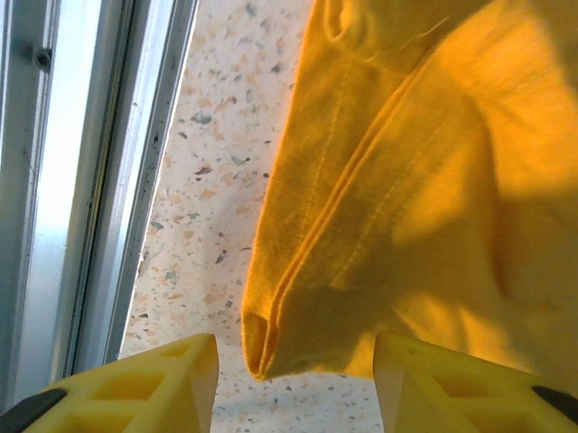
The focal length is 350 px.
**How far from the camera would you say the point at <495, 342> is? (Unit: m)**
0.115

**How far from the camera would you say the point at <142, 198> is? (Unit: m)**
0.102

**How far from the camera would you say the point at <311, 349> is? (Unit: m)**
0.113

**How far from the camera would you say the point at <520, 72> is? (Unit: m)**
0.092

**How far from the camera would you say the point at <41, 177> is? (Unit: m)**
0.090

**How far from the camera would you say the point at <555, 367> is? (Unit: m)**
0.117

